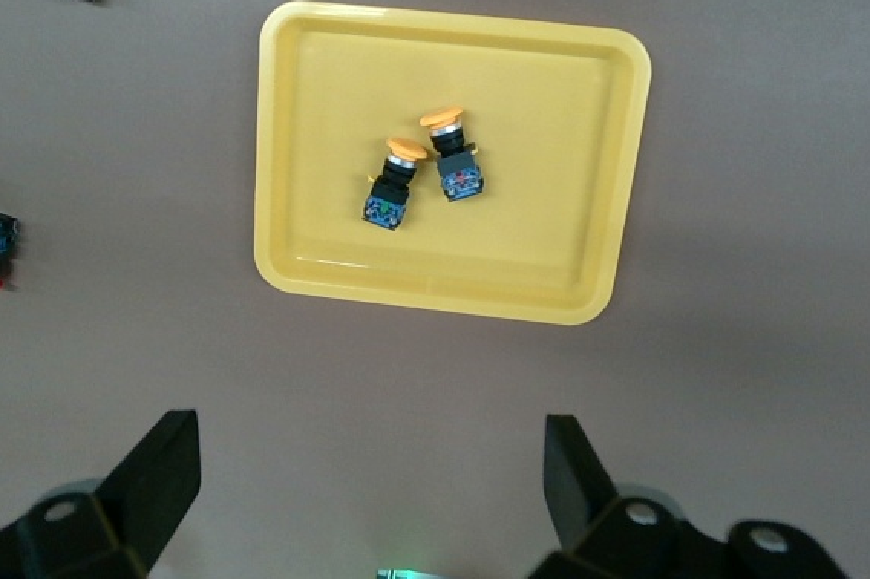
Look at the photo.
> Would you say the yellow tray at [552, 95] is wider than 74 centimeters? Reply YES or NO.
NO.
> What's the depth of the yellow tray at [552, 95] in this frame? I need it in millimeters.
528 millimeters.
